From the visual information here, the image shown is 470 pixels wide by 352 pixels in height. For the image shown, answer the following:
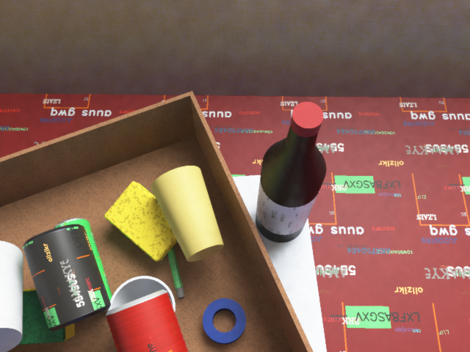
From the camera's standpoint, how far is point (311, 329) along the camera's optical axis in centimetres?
66.5

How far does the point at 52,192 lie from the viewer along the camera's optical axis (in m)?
0.746

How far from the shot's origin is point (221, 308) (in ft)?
2.149

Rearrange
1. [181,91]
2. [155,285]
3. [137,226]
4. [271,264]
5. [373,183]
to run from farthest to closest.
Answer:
[181,91] > [373,183] > [137,226] > [155,285] > [271,264]

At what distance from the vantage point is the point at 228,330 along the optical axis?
26.03 inches

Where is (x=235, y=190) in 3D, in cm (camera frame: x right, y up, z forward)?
(0.0, -1.9, 62.1)

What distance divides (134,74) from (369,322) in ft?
2.169

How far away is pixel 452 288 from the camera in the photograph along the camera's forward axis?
689mm

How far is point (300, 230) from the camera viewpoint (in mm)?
699

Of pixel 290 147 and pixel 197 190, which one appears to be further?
pixel 197 190

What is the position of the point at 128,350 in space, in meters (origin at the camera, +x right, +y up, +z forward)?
(-0.114, -0.188, 0.514)

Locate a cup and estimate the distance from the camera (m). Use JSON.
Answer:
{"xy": [189, 211], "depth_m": 0.614}

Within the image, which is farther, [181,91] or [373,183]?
[181,91]

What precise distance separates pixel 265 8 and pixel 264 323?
51.7 cm

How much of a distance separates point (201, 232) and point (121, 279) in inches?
6.55

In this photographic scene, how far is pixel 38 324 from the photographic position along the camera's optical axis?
602mm

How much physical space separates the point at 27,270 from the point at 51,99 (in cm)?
29.9

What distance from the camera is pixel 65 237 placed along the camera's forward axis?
1.825 ft
